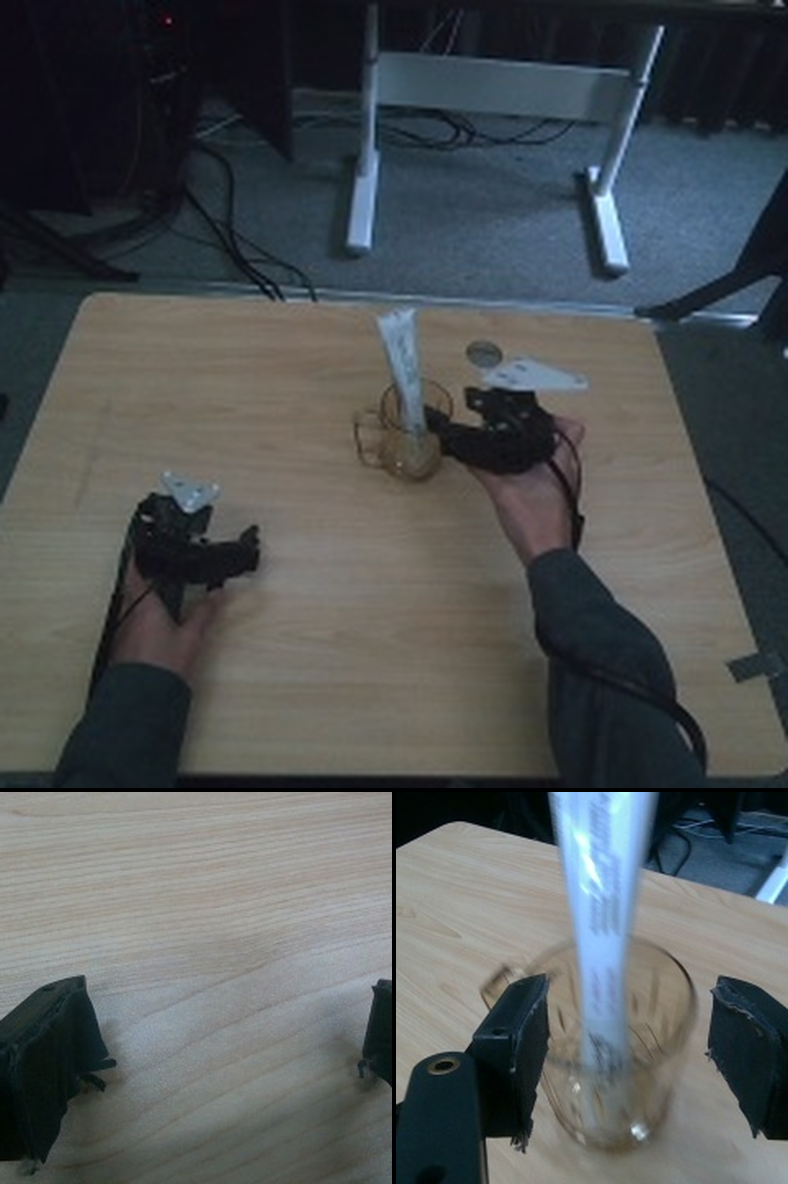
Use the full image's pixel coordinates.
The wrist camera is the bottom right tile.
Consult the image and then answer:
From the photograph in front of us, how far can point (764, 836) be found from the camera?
163.7 centimetres

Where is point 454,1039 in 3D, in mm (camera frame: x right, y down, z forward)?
(-106, 39, 273)

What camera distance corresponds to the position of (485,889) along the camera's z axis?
410 mm

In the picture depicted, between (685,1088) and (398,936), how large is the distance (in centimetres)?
31.3

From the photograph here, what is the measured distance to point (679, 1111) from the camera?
0.218m

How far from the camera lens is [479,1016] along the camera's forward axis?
283 mm

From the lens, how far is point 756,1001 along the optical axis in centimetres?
8.4

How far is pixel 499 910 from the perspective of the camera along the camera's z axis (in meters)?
0.379

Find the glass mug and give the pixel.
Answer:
(641,1062)

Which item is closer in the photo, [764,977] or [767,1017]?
[767,1017]

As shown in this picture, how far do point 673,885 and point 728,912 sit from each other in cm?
7.0

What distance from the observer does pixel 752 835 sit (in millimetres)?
1655

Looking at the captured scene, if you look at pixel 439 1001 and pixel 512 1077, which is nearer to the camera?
pixel 512 1077

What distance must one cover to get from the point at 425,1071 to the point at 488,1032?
0.044ft

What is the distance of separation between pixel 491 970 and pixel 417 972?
0.070 m

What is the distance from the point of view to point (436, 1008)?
0.294m

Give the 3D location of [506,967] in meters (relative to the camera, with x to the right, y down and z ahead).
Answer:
(-0.077, -0.018, 0.319)

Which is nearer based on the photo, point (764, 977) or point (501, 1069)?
point (501, 1069)

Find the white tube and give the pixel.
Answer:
(604, 939)
